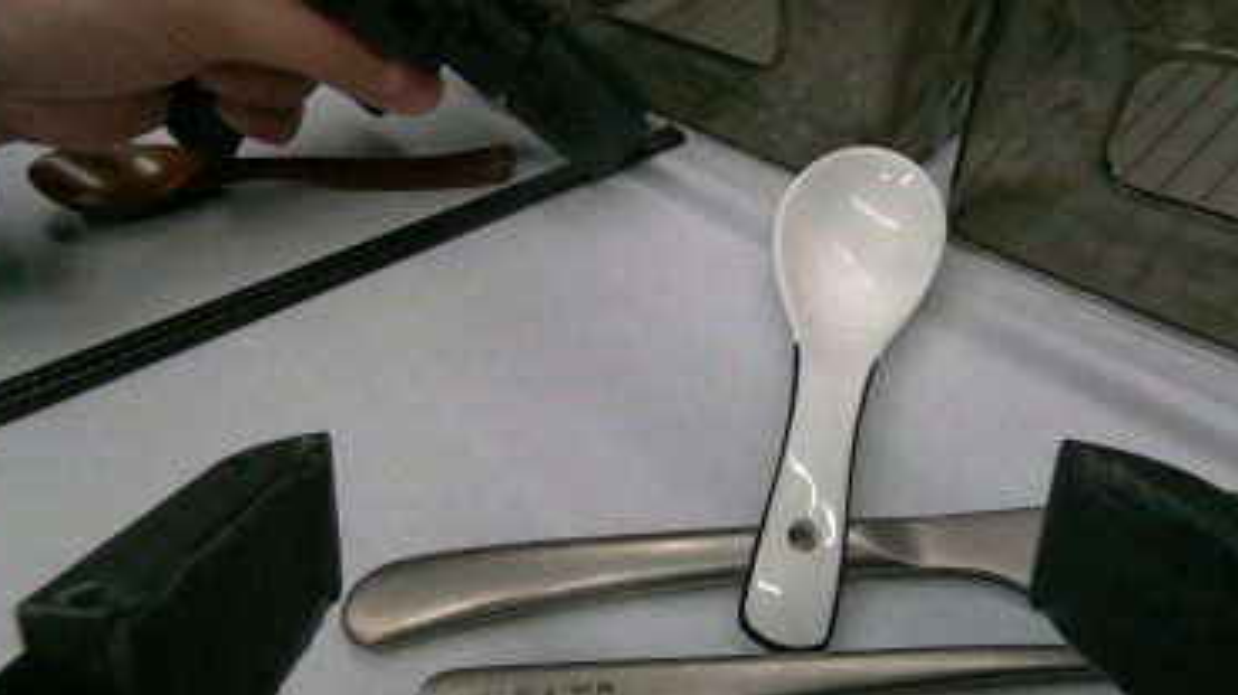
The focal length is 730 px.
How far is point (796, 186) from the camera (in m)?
0.19
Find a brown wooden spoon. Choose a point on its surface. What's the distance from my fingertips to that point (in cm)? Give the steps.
Where the fingertips would meet: pixel (667, 445), depth: about 11.2 cm
Brown wooden spoon: pixel (139, 179), depth: about 26.0 cm
Ahead = object depth - fingertip depth = 26.0 - 11.2 = 14.8 cm
Right of the fingertips: about -17.8 cm
Down from the fingertips: about -8.7 cm
Straight-line distance = sqrt(ahead^2 + right^2 + down^2) = sqrt(14.8^2 + (-17.8)^2 + (-8.7)^2) = 24.7 cm
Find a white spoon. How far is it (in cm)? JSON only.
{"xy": [860, 229], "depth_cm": 18.8}
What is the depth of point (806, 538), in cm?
14.0
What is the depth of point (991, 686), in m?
0.13
